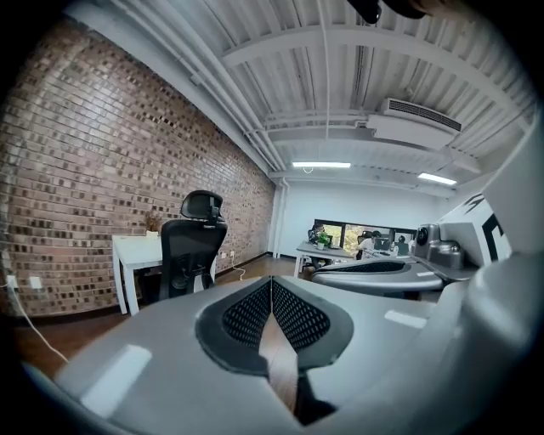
1. Tell me the distance from the viewpoint to the spot at (389, 185). (in centimeters) A rough figure will do.
276
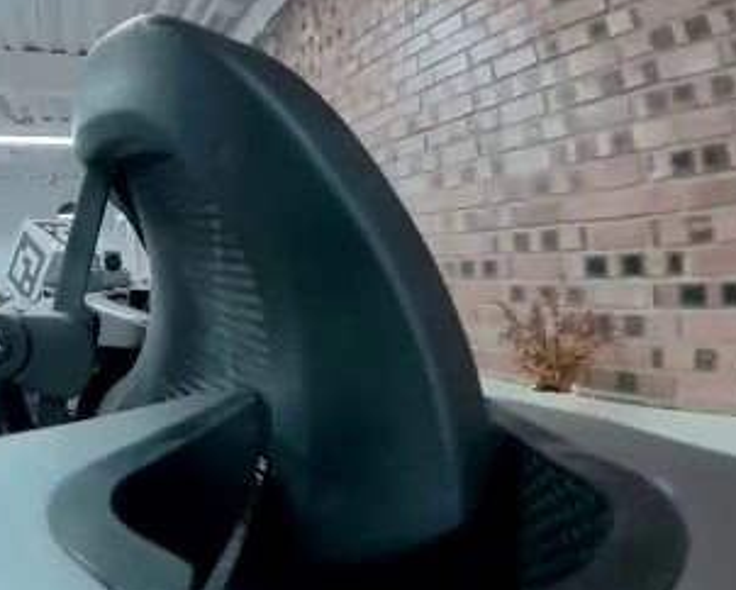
2. Tell me the distance from the viewpoint to the spot at (664, 157). (in centimeters) A rough figure will do.
54
